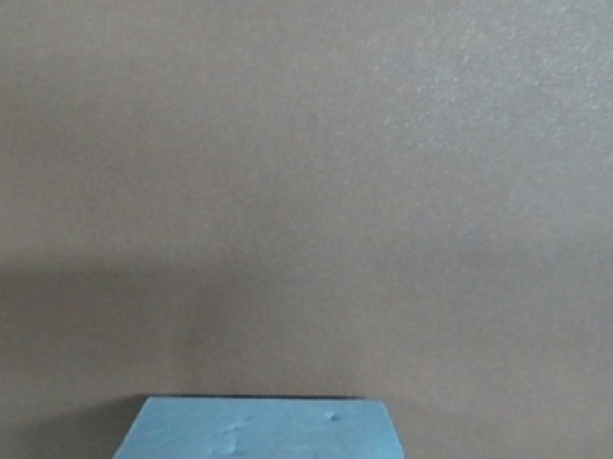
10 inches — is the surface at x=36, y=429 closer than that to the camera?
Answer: Yes.
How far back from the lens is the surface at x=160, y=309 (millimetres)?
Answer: 196 millimetres.
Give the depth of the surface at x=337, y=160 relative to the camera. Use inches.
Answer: 7.7 inches.
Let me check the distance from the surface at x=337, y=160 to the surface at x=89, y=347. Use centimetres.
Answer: 8.4 centimetres.
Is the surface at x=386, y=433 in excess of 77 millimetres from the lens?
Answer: Yes.
